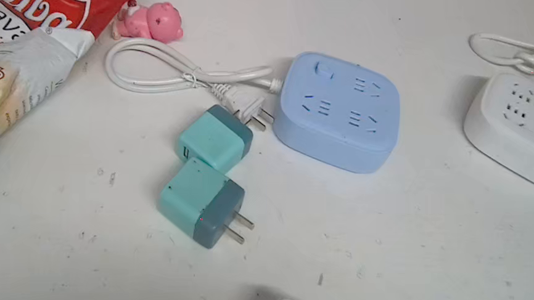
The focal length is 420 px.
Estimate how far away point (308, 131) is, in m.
0.33
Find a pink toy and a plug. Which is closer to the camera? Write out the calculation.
Pink toy: pixel (156, 20), depth ≈ 38.7 cm
Plug: pixel (201, 198), depth ≈ 27.3 cm
Comparison: 27.3 < 38.7
Closer to the camera: plug
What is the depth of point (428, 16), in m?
0.51
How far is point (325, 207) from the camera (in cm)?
31.3
